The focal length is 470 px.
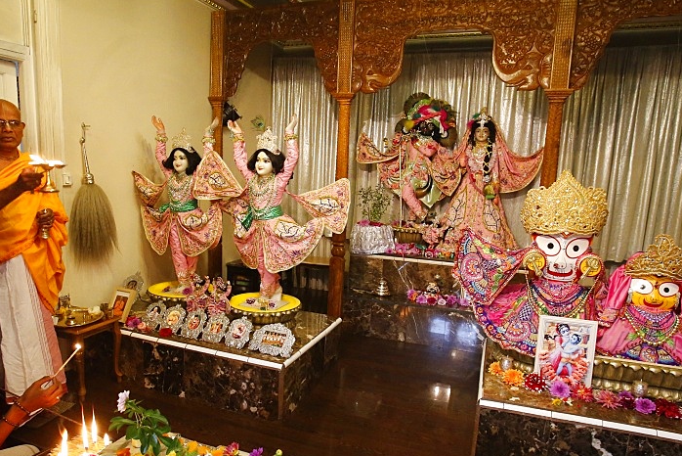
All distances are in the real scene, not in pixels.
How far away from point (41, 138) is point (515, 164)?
4.76 m

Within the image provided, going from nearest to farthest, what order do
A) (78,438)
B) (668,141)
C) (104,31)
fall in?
(78,438), (104,31), (668,141)

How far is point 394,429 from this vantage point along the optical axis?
3145 millimetres

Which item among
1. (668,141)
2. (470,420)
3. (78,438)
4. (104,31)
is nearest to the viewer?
(78,438)

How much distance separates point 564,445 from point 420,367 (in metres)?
1.60

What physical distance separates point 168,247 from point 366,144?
2.83m

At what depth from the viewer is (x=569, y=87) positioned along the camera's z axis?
414cm

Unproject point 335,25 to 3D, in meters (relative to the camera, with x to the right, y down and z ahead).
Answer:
(-0.06, -1.92, 4.68)

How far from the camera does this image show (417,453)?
9.47ft

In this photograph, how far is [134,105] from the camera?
4326 millimetres

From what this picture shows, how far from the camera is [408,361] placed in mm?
4306

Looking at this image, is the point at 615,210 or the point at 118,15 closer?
the point at 118,15

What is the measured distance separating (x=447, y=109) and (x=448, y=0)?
6.04 ft

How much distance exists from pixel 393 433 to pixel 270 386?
89cm

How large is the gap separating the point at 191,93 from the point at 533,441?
4456 mm

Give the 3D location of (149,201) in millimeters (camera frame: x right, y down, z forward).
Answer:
(-1696, -234, 4138)

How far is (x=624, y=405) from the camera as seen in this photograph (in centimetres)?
279

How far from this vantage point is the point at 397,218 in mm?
6397

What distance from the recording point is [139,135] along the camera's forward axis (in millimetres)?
4412

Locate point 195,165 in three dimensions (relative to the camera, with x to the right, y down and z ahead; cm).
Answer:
(-124, -52, 402)

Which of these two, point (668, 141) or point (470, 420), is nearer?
point (470, 420)

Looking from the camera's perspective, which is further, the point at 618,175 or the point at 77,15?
the point at 618,175

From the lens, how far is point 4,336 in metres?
2.62
